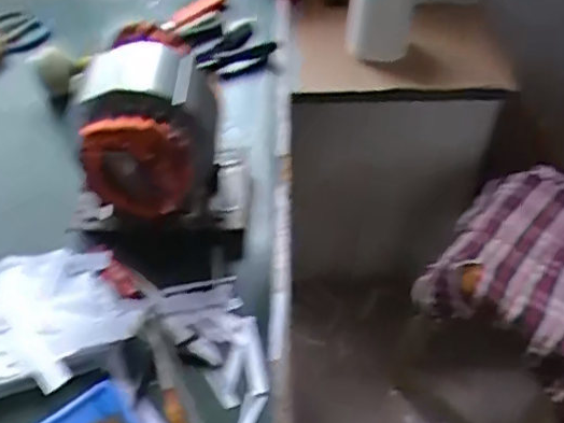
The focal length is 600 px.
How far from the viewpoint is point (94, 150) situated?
576 millimetres

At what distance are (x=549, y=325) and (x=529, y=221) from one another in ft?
0.70

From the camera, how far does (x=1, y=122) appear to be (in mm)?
895

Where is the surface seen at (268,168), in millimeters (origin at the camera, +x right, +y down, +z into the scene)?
(-17, -53, 744)

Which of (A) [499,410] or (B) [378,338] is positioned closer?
(A) [499,410]

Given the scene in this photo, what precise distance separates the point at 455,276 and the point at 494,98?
47.0 centimetres

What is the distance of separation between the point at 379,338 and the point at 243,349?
47.49 inches

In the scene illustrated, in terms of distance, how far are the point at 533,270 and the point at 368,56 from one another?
20.26 inches

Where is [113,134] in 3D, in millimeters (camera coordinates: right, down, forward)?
(-154, -71, 551)

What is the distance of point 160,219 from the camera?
2.077 ft

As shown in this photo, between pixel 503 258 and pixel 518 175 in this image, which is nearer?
pixel 503 258

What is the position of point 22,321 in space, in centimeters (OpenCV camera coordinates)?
(-25.9, 10.9, 59.4)

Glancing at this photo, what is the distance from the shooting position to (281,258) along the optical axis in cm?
67.1

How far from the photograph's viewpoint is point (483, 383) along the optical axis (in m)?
1.35

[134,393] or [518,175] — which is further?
[518,175]

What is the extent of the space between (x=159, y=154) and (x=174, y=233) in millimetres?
115

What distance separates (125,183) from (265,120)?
22.6cm

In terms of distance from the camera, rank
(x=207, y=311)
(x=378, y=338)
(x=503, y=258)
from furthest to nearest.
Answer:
(x=378, y=338), (x=503, y=258), (x=207, y=311)

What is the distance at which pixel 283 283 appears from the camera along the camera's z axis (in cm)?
66.4

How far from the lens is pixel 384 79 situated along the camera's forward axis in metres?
1.36

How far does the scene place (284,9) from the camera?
101.2 cm

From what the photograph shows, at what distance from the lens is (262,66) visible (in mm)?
925

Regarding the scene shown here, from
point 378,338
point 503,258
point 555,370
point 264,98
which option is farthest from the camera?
point 378,338
